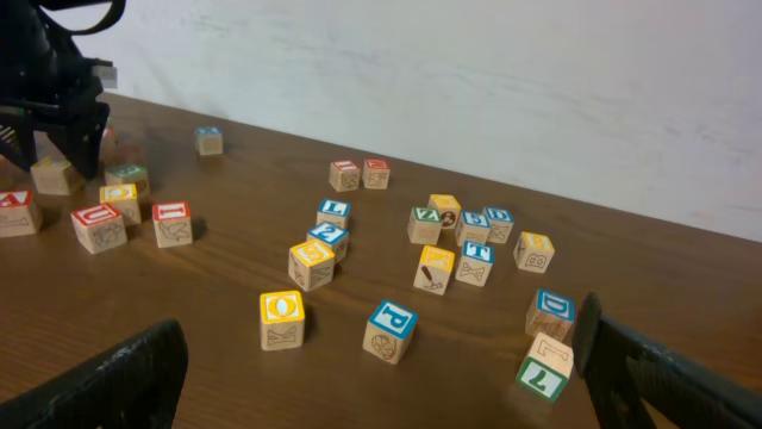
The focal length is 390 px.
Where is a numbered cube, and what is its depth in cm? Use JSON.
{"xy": [389, 327], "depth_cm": 27.8}
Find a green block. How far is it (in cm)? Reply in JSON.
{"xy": [538, 377], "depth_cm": 28.4}
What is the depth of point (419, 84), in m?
0.564
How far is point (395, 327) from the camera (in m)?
0.279
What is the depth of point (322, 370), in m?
0.275
